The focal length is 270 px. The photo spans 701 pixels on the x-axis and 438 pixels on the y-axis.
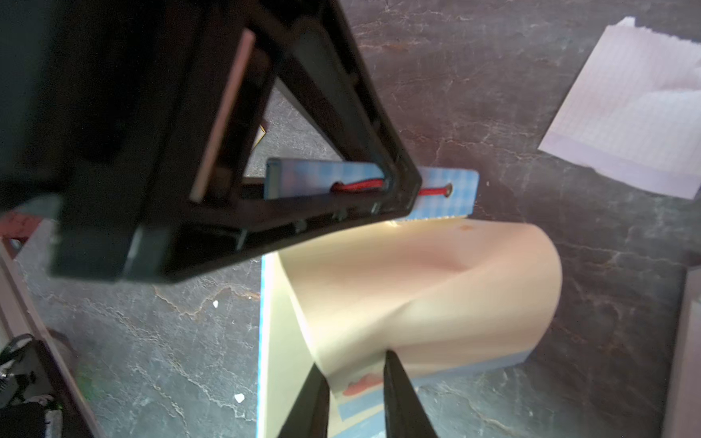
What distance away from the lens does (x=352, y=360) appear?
81mm

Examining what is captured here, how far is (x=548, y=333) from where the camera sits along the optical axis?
0.571ft

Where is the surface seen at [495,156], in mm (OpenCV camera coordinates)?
(117, -47, 217)

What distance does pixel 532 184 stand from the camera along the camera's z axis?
0.665 feet

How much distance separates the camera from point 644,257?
0.170 meters

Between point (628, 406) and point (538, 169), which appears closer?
point (628, 406)

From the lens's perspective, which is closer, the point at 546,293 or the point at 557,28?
the point at 546,293

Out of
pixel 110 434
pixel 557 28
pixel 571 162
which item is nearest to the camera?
pixel 571 162

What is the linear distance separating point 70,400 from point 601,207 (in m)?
0.501

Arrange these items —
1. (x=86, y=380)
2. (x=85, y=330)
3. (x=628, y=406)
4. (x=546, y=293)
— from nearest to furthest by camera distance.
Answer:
(x=546, y=293) < (x=628, y=406) < (x=86, y=380) < (x=85, y=330)

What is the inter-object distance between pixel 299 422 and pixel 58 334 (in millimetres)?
414

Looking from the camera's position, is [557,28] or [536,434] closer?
[536,434]

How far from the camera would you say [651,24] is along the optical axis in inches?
8.22

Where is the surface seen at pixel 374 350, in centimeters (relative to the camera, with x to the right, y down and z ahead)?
(0.7, 3.7, 8.2)

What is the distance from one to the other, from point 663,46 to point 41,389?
629 millimetres

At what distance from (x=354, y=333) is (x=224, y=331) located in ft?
0.706

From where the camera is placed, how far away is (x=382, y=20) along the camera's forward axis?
0.977 ft

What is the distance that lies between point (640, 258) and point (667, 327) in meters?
0.038

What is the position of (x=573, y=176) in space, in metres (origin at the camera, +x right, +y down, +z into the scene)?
(0.163, -0.029, 0.196)

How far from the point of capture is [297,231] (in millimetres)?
70

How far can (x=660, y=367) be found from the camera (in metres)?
0.154

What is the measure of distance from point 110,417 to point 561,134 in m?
0.459

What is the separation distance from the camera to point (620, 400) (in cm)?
15.5
